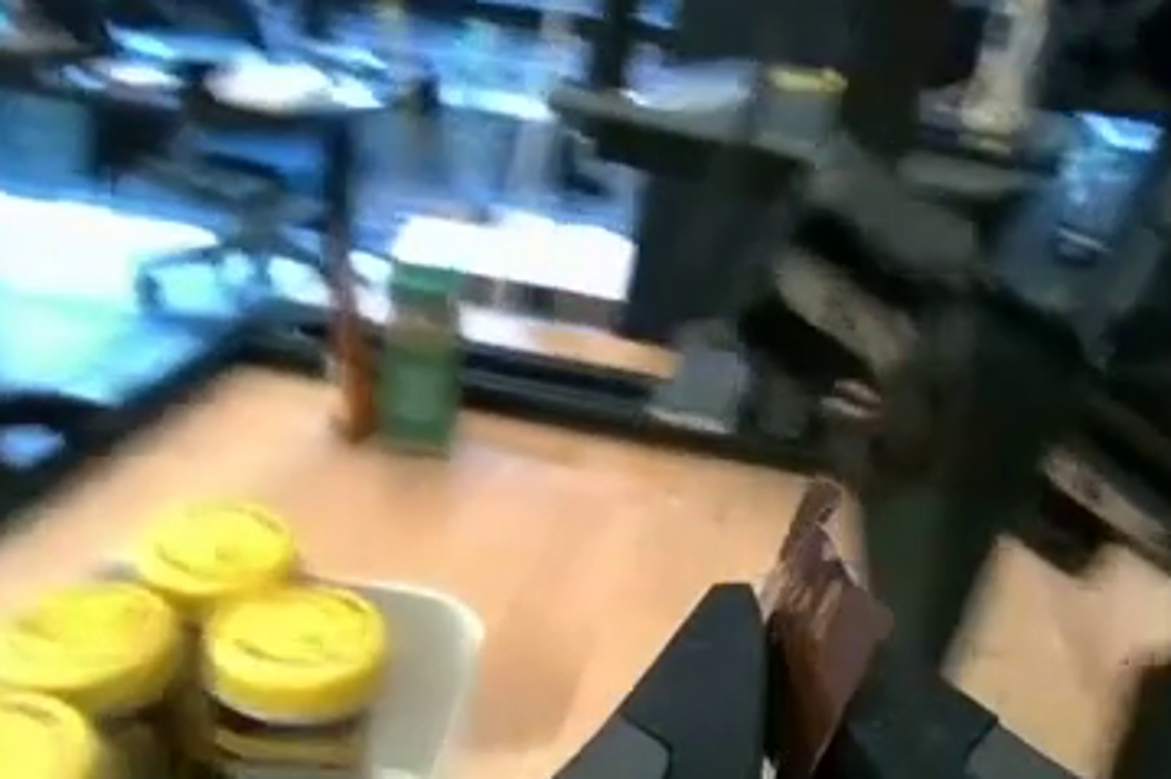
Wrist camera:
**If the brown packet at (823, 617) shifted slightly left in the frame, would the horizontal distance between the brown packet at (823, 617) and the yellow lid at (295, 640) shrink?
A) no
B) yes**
B

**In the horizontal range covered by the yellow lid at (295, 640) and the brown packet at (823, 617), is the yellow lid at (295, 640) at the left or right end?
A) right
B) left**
B

